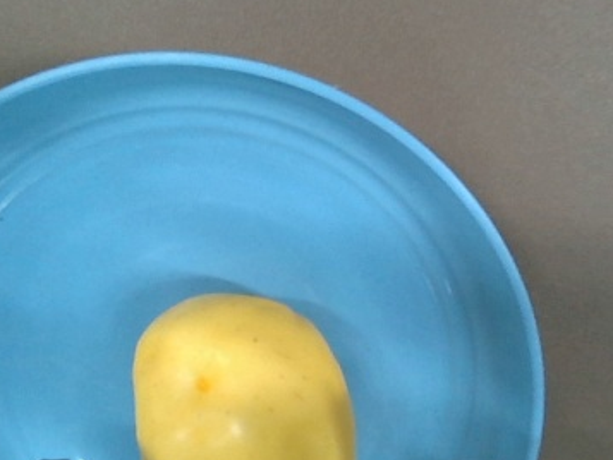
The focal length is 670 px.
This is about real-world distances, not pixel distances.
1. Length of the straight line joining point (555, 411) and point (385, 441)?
5.6 centimeters
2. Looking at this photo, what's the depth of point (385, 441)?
20.1 centimeters
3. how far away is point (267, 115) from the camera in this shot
17.9 centimeters
